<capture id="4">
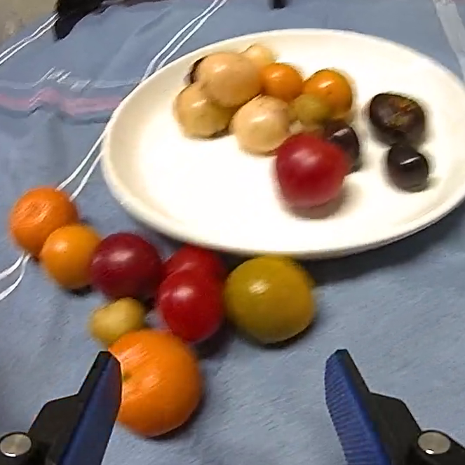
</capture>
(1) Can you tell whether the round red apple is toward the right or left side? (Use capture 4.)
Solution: left
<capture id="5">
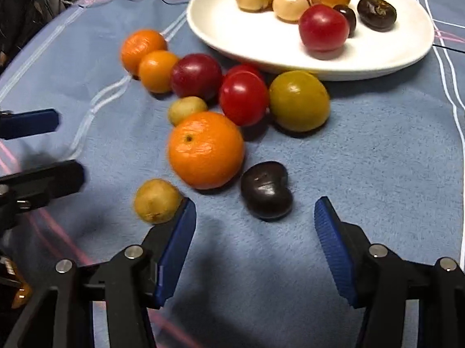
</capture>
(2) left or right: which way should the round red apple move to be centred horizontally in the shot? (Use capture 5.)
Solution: left
